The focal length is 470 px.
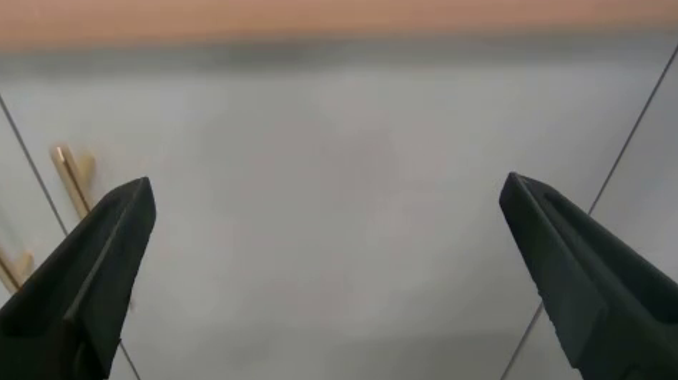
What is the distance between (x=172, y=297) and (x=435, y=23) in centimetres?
26.6

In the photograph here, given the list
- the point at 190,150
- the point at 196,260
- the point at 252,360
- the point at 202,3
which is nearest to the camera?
the point at 202,3

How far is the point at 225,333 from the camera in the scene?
1.274 feet

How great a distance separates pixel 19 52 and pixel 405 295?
0.306 meters

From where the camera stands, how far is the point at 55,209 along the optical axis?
0.274 m

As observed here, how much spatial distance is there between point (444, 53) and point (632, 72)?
109 mm

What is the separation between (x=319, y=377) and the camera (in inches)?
18.19

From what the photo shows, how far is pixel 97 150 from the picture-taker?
0.250m

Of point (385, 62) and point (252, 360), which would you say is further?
point (252, 360)

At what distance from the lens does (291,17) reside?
0.691ft

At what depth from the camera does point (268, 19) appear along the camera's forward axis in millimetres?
210

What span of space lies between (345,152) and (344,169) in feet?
0.041

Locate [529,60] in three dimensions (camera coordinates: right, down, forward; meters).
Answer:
(0.097, -0.067, 0.250)

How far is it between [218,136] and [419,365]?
32.9 centimetres

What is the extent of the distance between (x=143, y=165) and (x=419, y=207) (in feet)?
0.577

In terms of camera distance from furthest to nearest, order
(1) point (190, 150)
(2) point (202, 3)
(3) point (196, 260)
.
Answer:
1. (3) point (196, 260)
2. (1) point (190, 150)
3. (2) point (202, 3)

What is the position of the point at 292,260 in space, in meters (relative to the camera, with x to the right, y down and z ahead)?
(-0.034, 0.051, 0.333)

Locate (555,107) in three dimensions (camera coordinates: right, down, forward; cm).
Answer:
(12.1, -4.6, 27.4)

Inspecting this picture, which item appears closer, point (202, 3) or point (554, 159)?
point (202, 3)

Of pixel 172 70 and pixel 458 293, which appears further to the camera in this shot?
pixel 458 293

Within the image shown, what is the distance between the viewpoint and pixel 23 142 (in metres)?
0.240

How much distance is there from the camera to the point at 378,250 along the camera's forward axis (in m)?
0.337

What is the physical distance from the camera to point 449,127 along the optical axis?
10.72 inches
